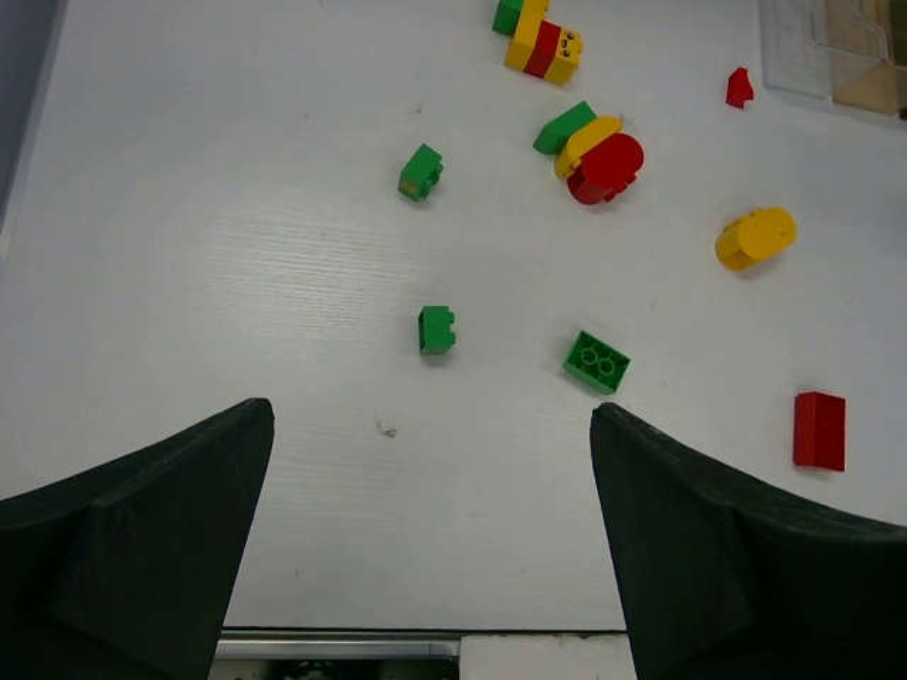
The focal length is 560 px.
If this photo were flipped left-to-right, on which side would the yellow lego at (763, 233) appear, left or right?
left
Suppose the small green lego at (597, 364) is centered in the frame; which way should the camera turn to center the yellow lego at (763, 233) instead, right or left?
right
